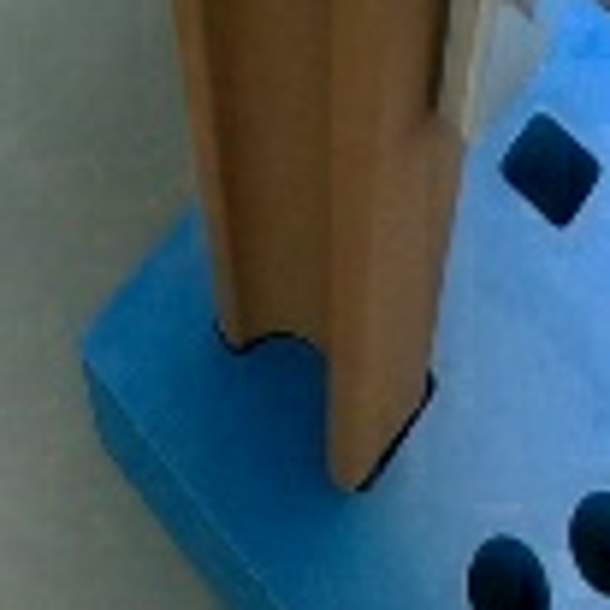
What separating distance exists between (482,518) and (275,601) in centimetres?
5.0

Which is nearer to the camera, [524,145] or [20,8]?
[524,145]

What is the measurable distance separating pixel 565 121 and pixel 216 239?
0.394 ft

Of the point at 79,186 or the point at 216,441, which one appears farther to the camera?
the point at 79,186

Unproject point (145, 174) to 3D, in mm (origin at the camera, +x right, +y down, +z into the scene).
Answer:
(-54, -33, 312)

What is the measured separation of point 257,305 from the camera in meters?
0.223

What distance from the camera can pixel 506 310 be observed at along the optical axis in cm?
24.3

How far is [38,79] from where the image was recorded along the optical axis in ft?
1.059

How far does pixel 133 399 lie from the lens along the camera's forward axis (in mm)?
230

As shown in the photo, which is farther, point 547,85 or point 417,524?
point 547,85

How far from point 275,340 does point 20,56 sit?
0.149 meters

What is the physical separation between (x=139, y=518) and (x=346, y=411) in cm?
10.3

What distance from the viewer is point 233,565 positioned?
0.744 ft

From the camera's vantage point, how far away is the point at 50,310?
292 millimetres

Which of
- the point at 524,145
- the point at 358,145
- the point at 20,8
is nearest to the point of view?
the point at 358,145

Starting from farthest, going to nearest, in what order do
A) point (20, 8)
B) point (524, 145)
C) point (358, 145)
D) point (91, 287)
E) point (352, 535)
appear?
point (20, 8) → point (91, 287) → point (524, 145) → point (352, 535) → point (358, 145)

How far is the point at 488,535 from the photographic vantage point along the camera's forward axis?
0.730ft

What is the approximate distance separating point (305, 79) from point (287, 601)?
95mm

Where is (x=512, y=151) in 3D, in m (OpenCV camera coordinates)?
(0.061, -0.034, 0.268)

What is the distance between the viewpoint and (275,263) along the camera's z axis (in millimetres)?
208

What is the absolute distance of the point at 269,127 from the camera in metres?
0.174

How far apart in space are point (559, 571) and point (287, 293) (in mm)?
79

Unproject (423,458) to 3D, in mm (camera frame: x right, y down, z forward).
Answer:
(28, 27, 228)
